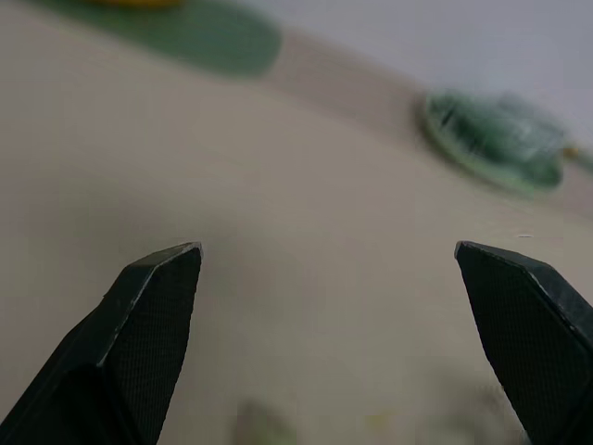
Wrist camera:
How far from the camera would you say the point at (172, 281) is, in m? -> Its depth is about 0.081 m.
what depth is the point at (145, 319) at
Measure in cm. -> 6.8 cm from the camera.
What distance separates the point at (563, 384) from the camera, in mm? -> 63 mm, roughly.
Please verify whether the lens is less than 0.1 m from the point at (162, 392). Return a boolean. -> True
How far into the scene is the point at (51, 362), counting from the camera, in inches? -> 2.3 in or so.
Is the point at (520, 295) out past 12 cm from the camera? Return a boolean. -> False
